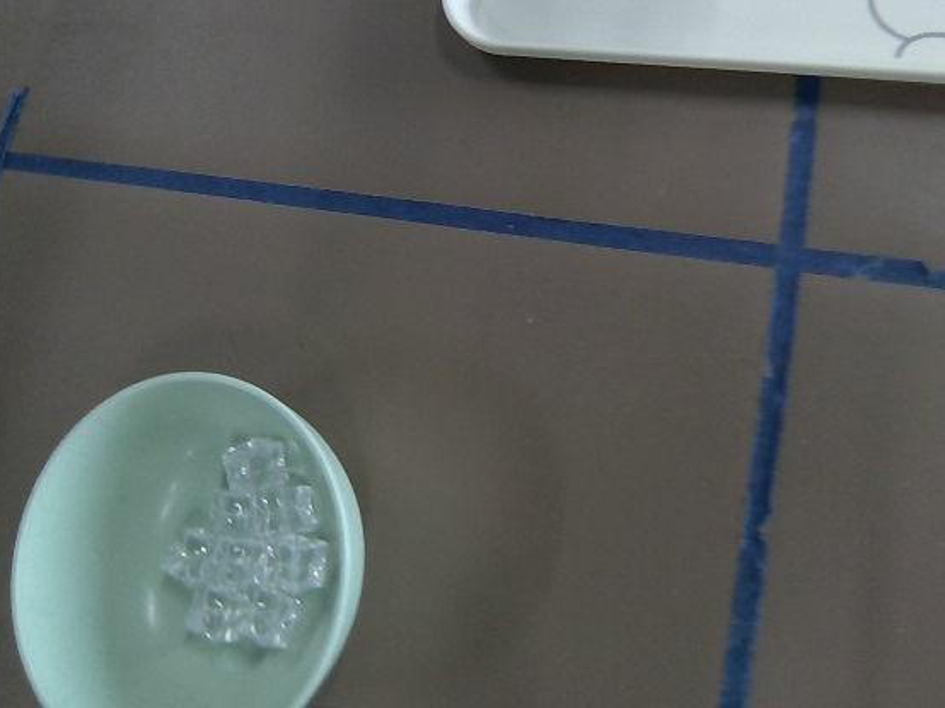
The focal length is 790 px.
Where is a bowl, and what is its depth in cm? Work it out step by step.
Location: (87, 572)
Edge pixels: (16, 539), (364, 539)
Size in the image = 364 − 16 = 348 px
Real size ≈ 13.2 cm
Depth = focal length × real size / size in the image = 790 × 13.2 / 348 = 30.0 cm
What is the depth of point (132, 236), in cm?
38.5
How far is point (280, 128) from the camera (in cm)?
37.9
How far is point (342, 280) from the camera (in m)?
0.35
